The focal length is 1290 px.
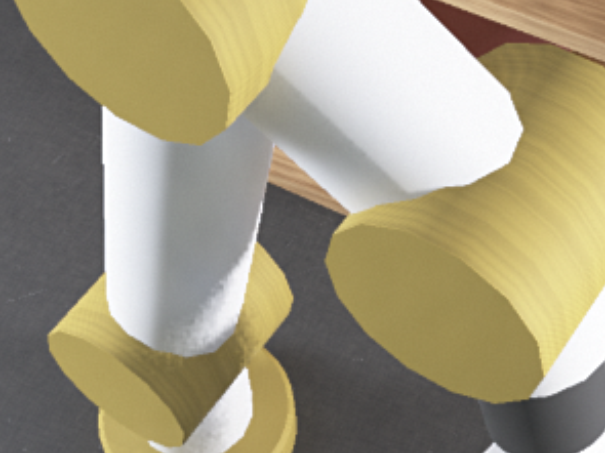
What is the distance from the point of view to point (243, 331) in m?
0.793

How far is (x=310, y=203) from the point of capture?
1059 mm

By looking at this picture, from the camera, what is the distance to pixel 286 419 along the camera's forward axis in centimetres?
90.5

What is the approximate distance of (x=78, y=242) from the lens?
3.441 feet

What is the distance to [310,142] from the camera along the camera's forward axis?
506 millimetres

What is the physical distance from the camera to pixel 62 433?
94.8 centimetres
